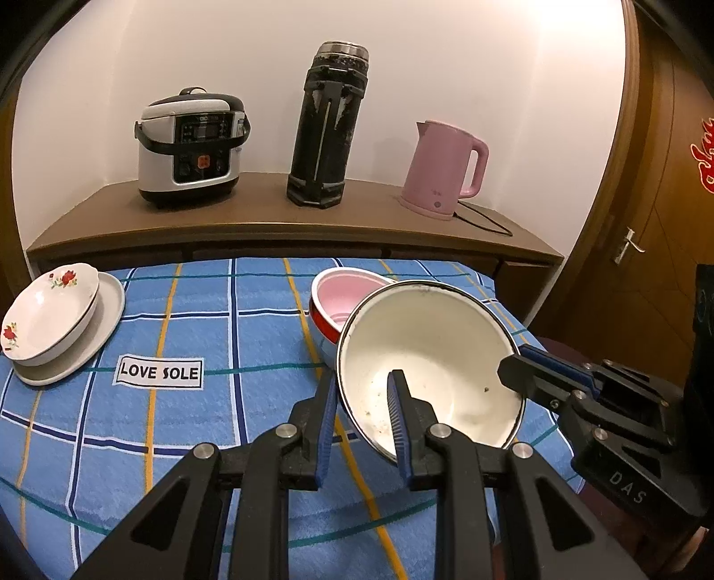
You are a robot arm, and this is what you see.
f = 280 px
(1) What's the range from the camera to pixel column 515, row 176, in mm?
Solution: 872mm
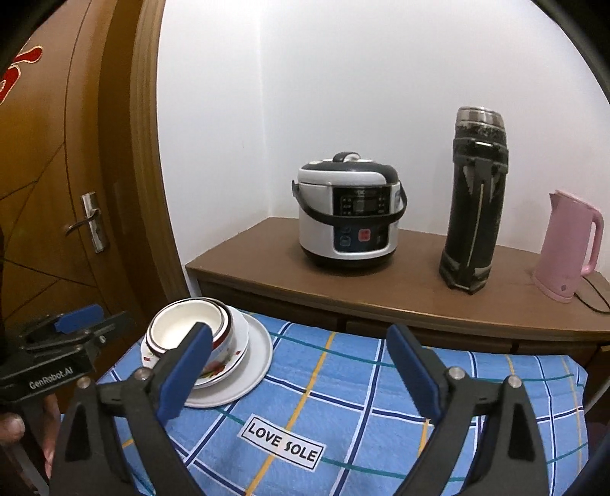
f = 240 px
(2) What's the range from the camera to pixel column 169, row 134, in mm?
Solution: 380mm
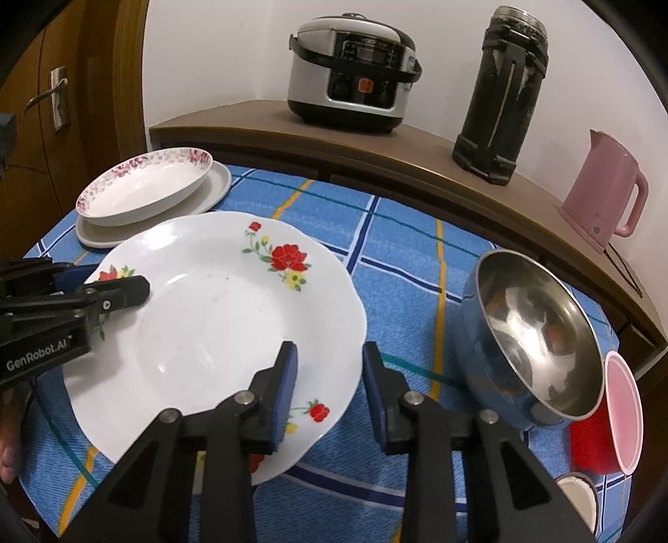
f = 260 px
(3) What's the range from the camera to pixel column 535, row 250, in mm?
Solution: 271mm
